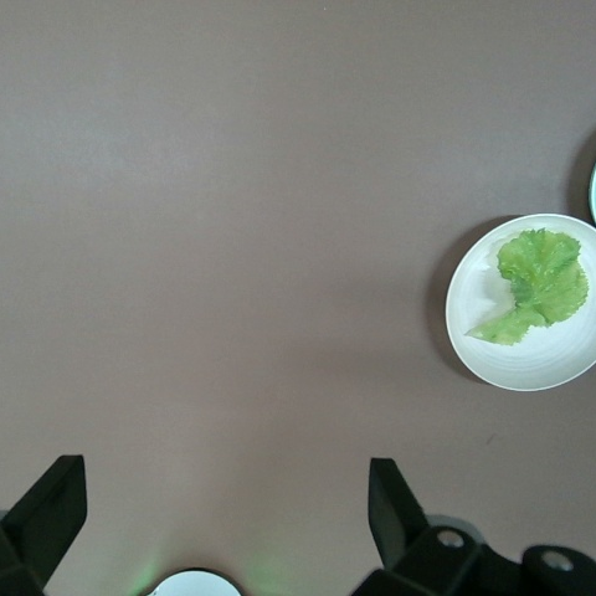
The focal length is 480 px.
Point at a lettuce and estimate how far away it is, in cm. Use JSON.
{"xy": [539, 261], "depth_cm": 59.2}
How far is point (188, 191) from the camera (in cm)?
59.9
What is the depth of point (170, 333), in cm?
63.6
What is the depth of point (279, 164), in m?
0.591
